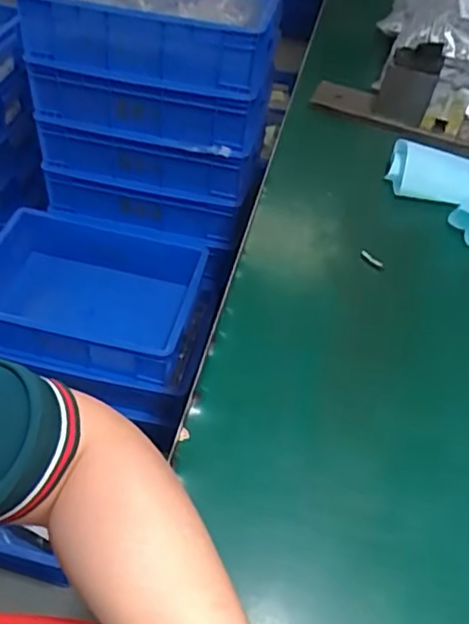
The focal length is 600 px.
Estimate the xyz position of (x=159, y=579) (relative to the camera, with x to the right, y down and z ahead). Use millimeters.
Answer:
(-36, 129, 279)

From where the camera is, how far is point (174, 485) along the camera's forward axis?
0.33 metres

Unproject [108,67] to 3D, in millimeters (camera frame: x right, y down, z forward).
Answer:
(-211, -403, 1034)

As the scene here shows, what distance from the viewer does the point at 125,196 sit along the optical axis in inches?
47.12

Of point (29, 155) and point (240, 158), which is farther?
point (29, 155)

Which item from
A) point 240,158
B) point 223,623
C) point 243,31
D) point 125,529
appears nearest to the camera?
point 223,623

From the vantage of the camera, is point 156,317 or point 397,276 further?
point 156,317

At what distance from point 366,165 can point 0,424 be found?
49.7 cm

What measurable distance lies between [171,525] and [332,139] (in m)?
0.52

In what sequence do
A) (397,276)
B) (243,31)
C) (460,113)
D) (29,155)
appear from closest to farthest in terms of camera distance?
1. (397,276)
2. (460,113)
3. (243,31)
4. (29,155)

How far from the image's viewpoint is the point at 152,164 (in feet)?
3.72

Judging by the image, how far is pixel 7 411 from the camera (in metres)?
0.30

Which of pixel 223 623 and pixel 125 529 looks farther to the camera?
pixel 125 529

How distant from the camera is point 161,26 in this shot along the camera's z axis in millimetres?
959

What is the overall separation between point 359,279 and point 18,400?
1.352 ft

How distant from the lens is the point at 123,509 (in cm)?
30.5

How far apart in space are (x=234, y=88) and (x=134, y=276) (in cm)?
44.0

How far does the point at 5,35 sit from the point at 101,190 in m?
0.47

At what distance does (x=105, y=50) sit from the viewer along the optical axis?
1013 millimetres

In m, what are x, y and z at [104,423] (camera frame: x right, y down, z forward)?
(-0.077, 0.066, 0.349)

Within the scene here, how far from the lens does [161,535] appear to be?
29.8 centimetres

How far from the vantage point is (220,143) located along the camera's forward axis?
3.557 ft

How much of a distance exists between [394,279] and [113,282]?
79.7 cm
